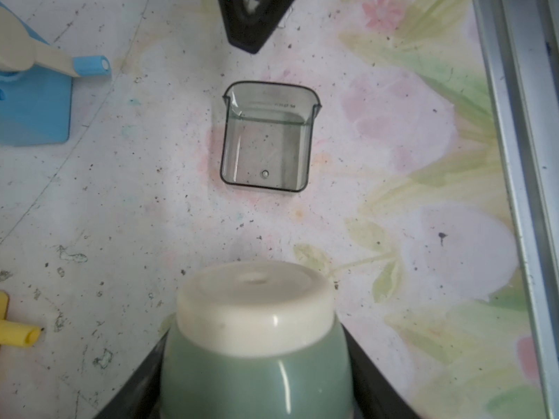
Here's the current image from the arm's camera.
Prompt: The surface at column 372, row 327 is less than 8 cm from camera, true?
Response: No

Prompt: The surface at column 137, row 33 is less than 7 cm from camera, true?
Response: No

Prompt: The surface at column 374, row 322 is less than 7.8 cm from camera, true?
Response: No

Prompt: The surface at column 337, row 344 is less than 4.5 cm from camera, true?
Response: No

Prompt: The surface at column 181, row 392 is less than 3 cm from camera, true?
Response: No

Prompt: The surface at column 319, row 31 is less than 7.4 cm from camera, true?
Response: No

